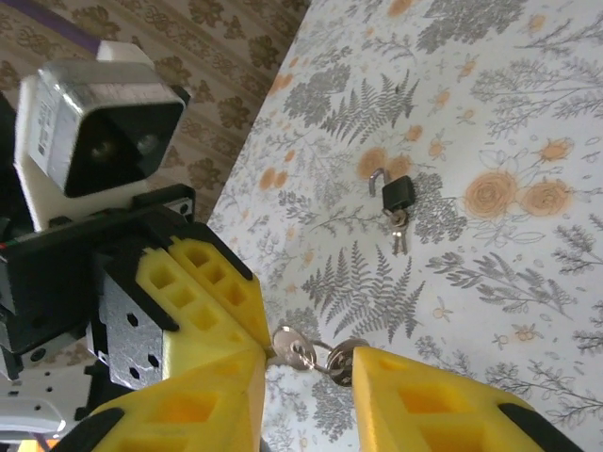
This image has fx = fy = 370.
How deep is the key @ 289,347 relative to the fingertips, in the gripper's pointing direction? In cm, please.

3.6 centimeters forward.

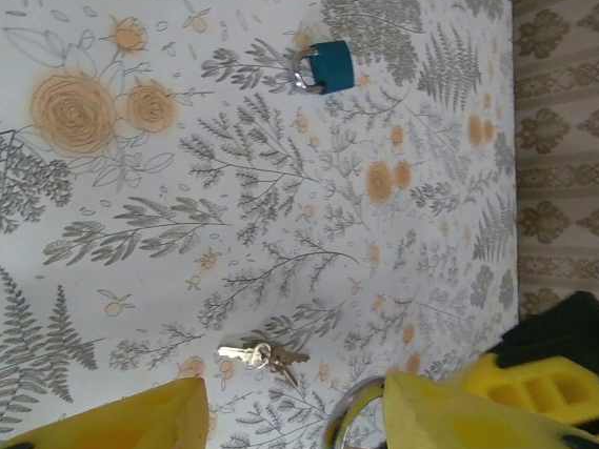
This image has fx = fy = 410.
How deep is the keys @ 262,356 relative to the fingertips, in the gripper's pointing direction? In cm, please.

16.0 centimeters forward.

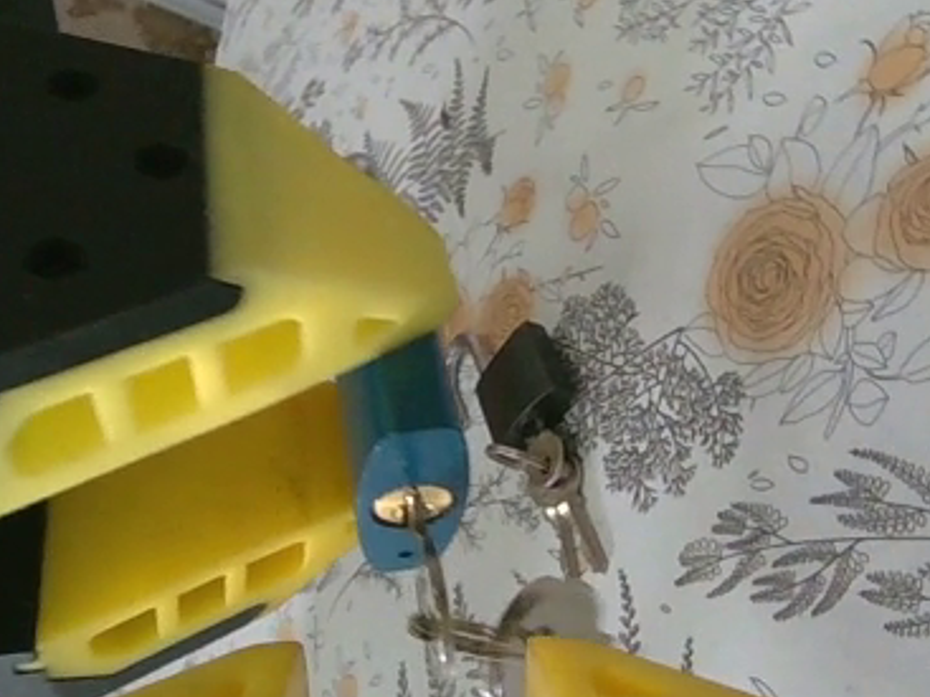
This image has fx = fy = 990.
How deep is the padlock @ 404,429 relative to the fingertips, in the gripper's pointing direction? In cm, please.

3.1 centimeters forward.

